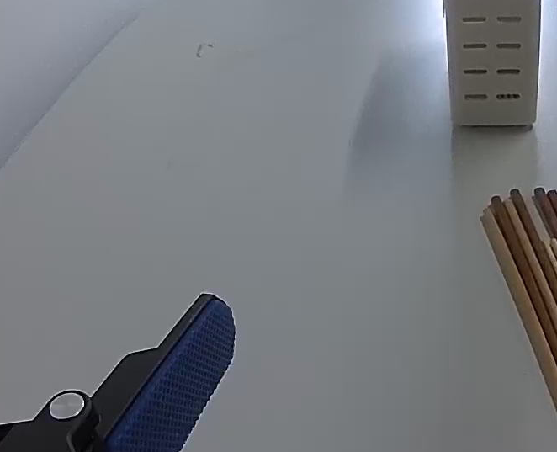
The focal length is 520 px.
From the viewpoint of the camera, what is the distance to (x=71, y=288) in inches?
14.34

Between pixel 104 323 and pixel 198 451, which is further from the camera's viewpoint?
pixel 104 323

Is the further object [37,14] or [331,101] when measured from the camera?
[37,14]

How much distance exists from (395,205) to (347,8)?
443 millimetres

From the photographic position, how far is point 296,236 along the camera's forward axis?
14.01 inches

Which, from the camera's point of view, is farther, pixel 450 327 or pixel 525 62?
pixel 525 62

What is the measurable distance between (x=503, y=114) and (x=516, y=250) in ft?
0.501

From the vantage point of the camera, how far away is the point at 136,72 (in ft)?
2.176

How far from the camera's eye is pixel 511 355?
243mm

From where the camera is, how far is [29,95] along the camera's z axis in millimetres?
723

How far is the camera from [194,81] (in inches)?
23.59

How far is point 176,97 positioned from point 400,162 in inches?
11.66

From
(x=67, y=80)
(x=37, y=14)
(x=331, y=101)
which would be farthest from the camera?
(x=67, y=80)

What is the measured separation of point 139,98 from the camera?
1.948ft

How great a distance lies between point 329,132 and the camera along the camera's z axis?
0.450m

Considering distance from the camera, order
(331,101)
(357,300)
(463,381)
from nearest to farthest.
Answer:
(463,381) → (357,300) → (331,101)

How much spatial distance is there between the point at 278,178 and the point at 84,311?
185 millimetres

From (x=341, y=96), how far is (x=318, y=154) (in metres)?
0.099

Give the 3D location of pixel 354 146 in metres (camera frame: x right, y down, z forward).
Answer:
(0.064, -0.066, 0.427)

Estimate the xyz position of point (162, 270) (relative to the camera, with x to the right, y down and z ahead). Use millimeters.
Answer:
(-83, 32, 358)

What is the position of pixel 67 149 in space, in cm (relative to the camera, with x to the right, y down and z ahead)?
(-23.9, -7.4, 53.6)

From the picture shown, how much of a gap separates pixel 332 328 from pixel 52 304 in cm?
21.0

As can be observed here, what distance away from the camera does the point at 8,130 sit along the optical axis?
684 mm
